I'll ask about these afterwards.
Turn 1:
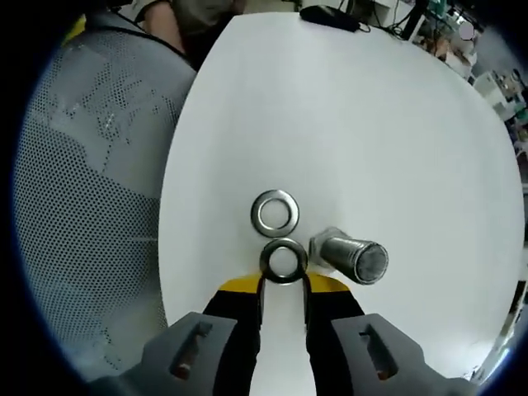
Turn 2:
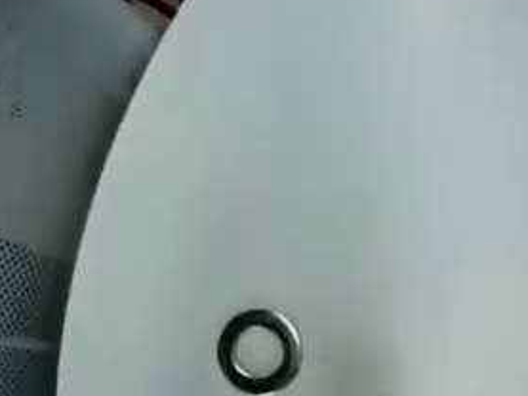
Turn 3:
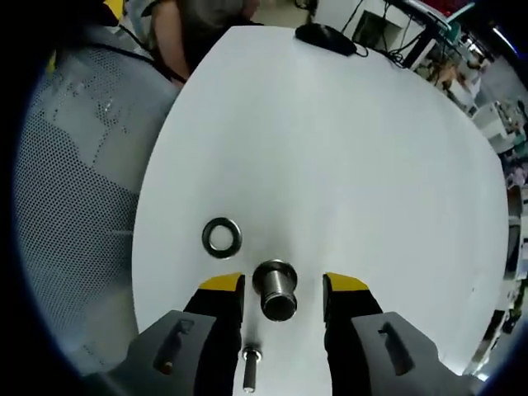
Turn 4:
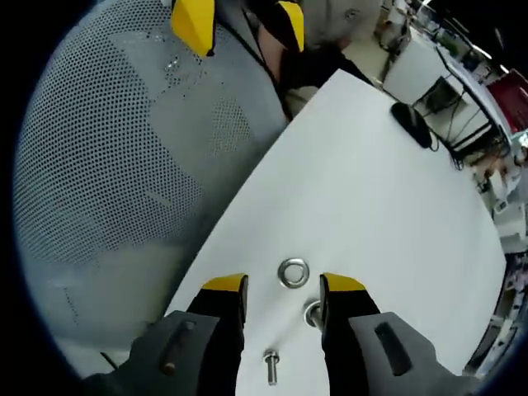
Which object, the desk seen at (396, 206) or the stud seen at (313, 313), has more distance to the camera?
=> desk
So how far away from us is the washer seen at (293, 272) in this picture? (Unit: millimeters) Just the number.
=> 186
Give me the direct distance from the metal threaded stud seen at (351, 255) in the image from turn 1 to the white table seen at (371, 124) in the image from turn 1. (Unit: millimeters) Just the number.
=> 145
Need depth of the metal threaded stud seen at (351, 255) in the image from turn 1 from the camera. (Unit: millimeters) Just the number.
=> 68
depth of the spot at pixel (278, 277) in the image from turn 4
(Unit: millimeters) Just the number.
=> 184
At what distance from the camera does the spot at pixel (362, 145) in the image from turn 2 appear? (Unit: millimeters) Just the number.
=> 191
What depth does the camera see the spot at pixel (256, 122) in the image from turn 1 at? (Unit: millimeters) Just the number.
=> 151
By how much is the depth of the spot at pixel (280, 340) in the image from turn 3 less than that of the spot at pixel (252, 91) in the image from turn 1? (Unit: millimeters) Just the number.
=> 27
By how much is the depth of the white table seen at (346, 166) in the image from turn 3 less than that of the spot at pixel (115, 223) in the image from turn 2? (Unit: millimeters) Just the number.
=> 29
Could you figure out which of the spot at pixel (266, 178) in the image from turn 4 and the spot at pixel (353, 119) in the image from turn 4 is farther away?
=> spot at pixel (353, 119) in the image from turn 4
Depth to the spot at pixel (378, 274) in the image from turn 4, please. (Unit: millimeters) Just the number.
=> 188
